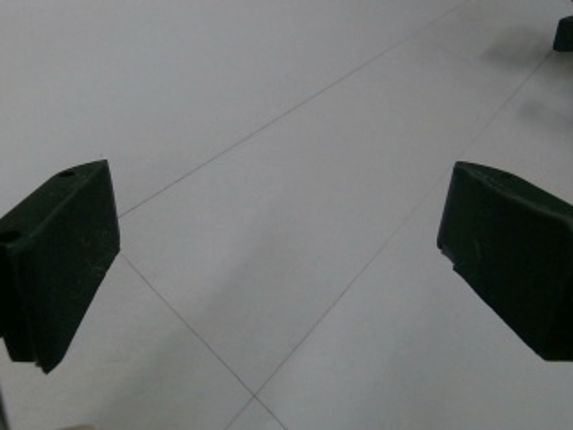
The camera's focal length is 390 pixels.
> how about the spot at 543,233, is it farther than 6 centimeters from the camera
Yes.
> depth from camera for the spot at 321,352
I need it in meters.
About 0.154 meters.
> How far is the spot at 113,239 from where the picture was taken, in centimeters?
About 9.5 centimeters.
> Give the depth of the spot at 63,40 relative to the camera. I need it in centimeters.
About 22.7 centimeters.
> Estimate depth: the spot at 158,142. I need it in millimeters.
About 195 millimeters.
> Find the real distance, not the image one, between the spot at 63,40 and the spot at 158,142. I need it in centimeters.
About 10.5 centimeters.
